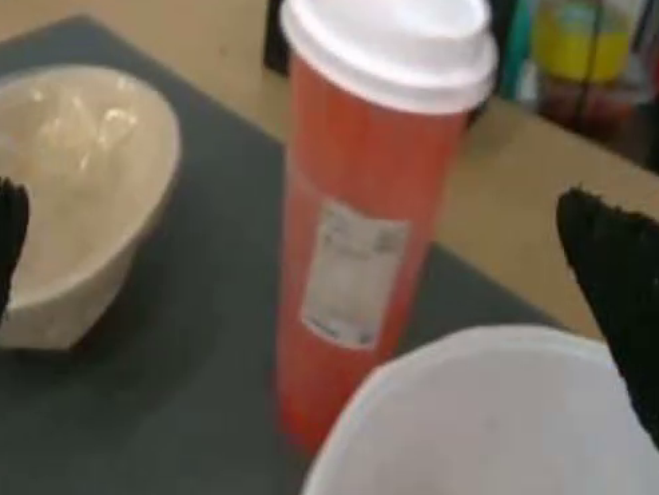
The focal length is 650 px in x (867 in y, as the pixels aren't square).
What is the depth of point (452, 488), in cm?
30.7
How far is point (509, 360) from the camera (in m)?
0.296
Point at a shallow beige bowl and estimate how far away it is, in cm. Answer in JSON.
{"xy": [84, 137], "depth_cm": 48.4}
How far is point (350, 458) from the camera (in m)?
0.258
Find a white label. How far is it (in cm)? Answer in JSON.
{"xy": [357, 260], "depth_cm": 28.4}
